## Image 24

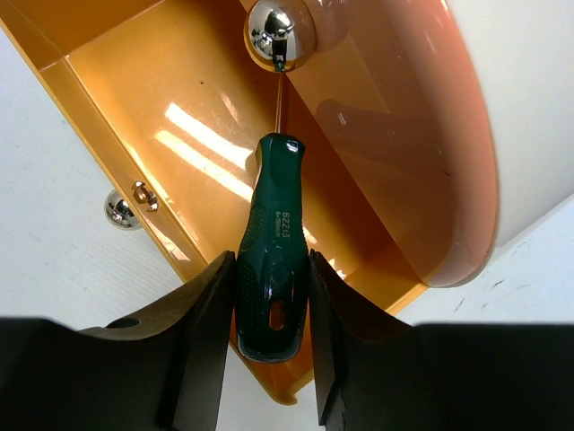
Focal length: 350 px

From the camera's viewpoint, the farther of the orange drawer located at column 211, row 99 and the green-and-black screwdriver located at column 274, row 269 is the orange drawer.
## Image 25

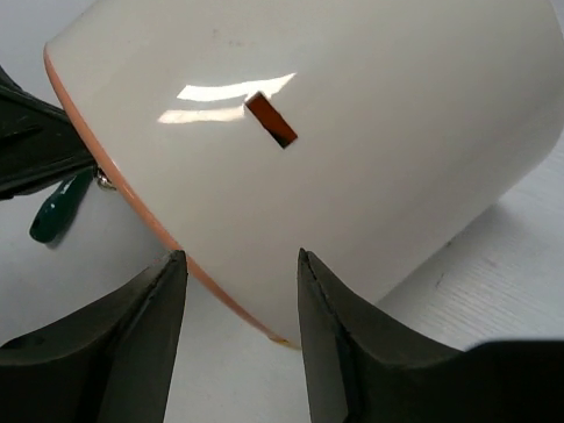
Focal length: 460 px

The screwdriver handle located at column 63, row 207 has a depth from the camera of 0.478 m.
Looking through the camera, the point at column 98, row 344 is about 0.073 m away.
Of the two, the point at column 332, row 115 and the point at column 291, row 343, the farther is the point at column 291, row 343.
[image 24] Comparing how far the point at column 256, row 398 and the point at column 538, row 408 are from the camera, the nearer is the point at column 538, row 408.
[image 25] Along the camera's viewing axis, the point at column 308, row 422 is 0.359 m out.
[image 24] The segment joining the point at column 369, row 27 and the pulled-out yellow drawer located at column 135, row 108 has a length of 0.164 m.
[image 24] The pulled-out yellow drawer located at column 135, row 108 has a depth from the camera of 0.208 m.
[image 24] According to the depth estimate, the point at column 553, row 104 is 0.087 m from the camera.
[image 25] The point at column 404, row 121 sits 0.178 m from the camera.
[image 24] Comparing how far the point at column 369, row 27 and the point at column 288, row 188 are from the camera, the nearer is the point at column 369, row 27.
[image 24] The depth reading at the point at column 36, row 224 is 0.296 m.
